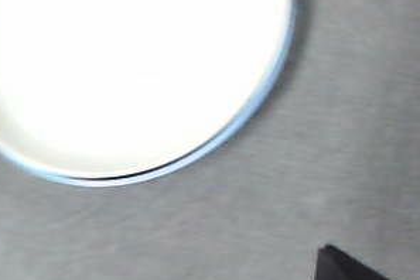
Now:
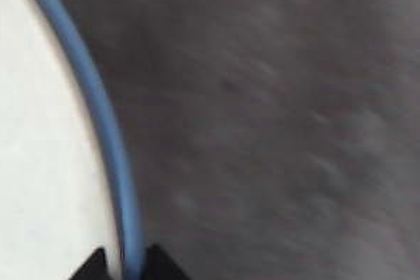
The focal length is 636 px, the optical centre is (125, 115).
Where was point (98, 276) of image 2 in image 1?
on the gripper
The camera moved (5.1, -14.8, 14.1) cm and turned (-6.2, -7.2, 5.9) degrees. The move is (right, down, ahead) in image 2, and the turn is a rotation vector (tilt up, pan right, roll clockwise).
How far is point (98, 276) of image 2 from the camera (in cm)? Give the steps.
In image 1: it moves with the camera, so can't triangulate
Estimated depth ≈ 10.8 cm
